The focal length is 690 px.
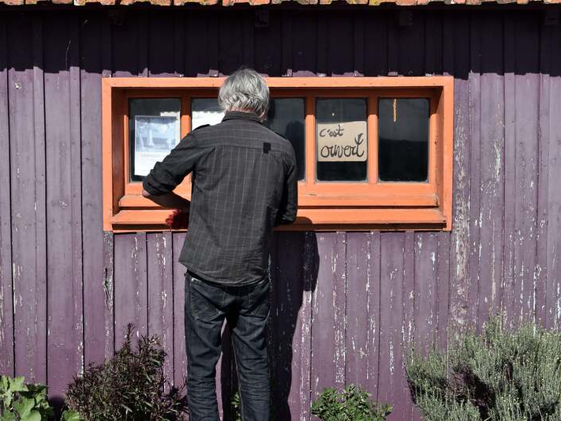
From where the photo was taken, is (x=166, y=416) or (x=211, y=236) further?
(x=166, y=416)

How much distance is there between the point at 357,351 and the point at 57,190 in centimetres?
229

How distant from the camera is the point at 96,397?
414cm

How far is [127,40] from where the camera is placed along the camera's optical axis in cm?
462

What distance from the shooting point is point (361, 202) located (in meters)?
4.67

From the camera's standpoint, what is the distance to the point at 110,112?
4.57 meters

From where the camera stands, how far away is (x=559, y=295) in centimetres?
470

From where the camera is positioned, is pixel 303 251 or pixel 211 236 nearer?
pixel 211 236

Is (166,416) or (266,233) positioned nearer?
(266,233)

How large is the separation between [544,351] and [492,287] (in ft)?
2.18

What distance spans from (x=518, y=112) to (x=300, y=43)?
154 centimetres

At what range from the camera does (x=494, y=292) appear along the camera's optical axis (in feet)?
15.4

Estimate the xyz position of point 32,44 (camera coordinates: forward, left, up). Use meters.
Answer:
(4.63, 1.64, 1.10)

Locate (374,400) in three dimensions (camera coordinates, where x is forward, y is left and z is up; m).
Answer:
(4.74, -0.64, -1.30)

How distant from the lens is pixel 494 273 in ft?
15.4

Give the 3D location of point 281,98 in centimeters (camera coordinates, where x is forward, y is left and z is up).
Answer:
(474, -1, 77)

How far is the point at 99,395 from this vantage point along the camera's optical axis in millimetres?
4137

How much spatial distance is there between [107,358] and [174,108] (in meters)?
1.76

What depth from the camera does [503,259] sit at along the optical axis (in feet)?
15.4

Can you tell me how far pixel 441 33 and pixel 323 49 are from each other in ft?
2.62

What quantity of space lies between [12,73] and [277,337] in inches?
98.4
